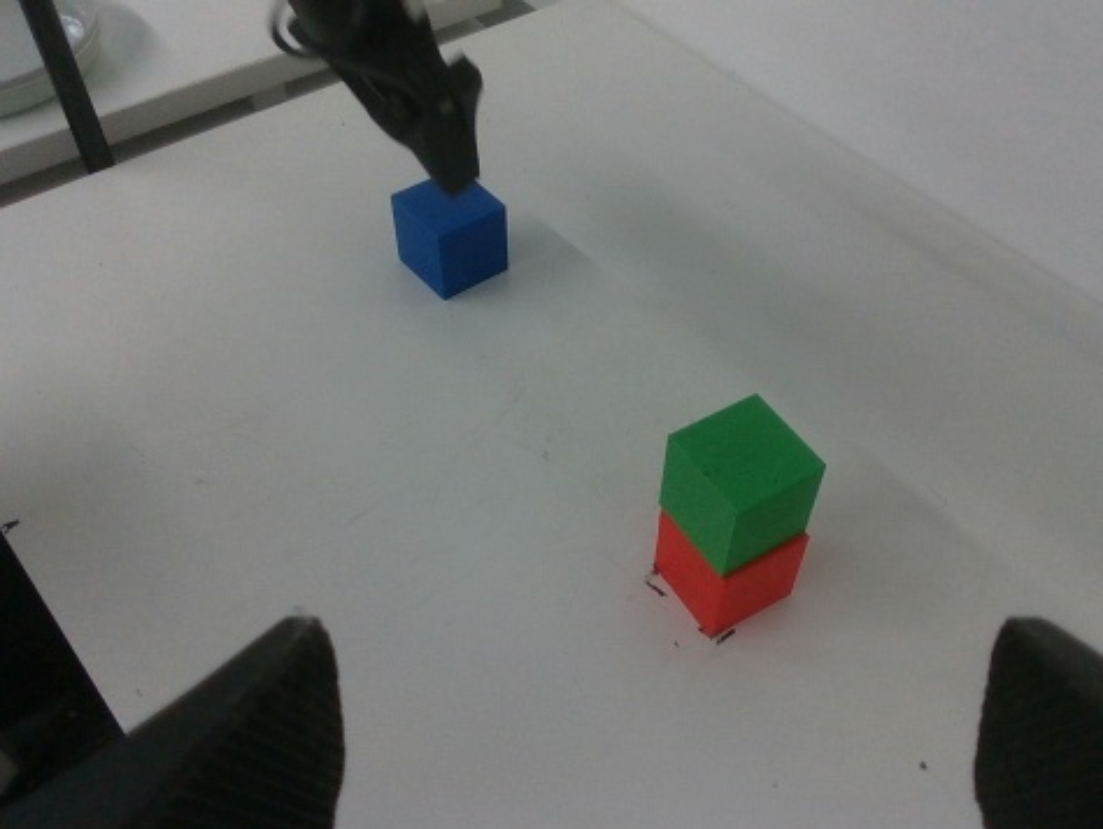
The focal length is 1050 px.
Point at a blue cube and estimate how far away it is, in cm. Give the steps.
Position in the image: (452, 224)
Edge pixels: (399, 244), (505, 231)
Size in the image = sqrt((505 - 399)**2 + (244 - 231)**2) = 107 px
Physical size ~ 6.6 cm
Distance = focal length * physical size / size in the image = 1050 * 6.6 / 107 = 64.8 cm
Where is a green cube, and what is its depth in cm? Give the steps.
Position in the image: (741, 473)
Edge pixels: (693, 424), (787, 539)
Size in the image = sqrt((787 - 693)**2 + (539 - 424)**2) = 149 px
Physical size ~ 6.8 cm
Distance = focal length * physical size / size in the image = 1050 * 6.8 / 149 = 47.9 cm
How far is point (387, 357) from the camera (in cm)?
61.7
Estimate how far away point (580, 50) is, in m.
0.863
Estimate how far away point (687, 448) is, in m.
0.450
